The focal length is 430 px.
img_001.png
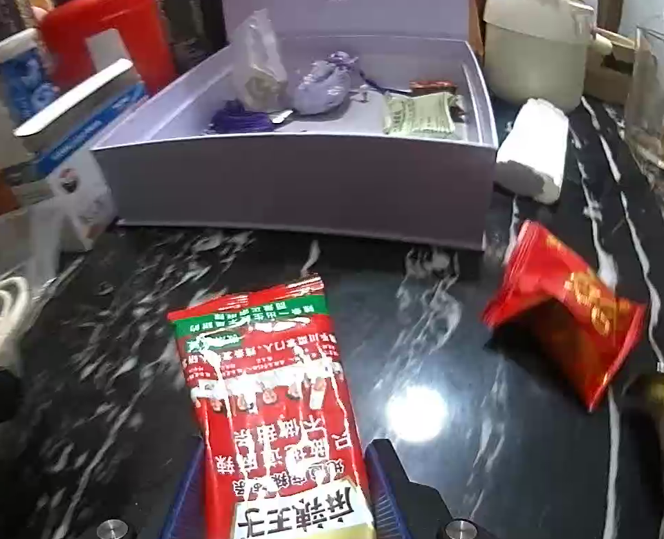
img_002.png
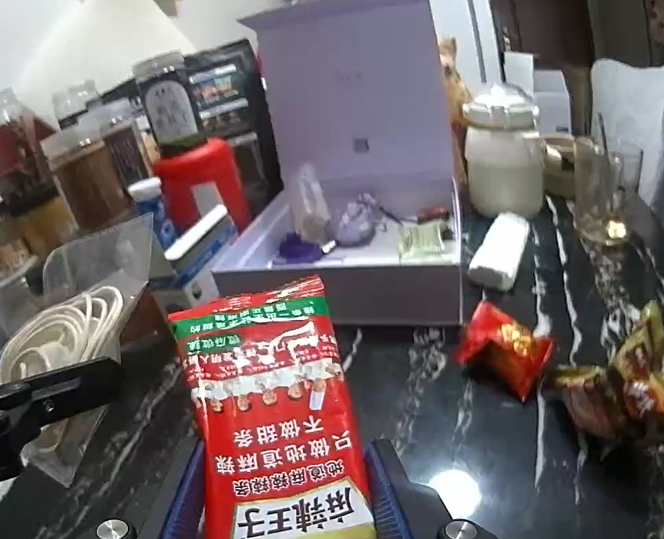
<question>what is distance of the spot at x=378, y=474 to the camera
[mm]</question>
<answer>99</answer>
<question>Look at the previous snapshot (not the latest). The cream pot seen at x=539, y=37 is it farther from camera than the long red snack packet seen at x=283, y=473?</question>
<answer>Yes</answer>
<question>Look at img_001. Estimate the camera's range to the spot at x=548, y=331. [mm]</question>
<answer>153</answer>
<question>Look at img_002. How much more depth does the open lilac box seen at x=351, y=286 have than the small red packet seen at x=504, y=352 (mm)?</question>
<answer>82</answer>
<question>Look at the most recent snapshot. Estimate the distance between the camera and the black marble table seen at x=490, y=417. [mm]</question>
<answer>256</answer>
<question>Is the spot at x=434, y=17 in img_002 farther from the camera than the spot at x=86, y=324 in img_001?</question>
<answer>Yes</answer>
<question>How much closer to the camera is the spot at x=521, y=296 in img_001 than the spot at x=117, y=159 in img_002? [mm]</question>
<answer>224</answer>
